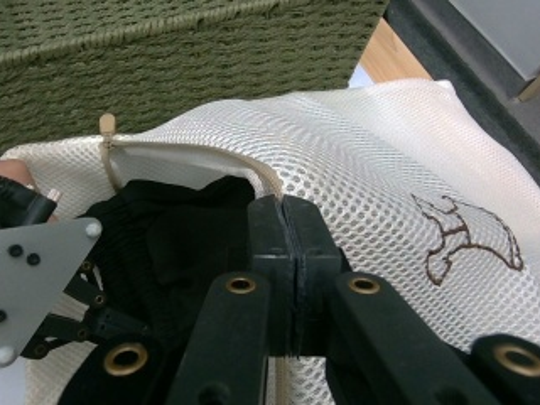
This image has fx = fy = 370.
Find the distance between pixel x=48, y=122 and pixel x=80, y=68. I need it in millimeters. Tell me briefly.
In the real scene, pixel x=48, y=122 and pixel x=80, y=68 are separated by 53 millimeters, point to point.
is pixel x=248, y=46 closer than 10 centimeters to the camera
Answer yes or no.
No
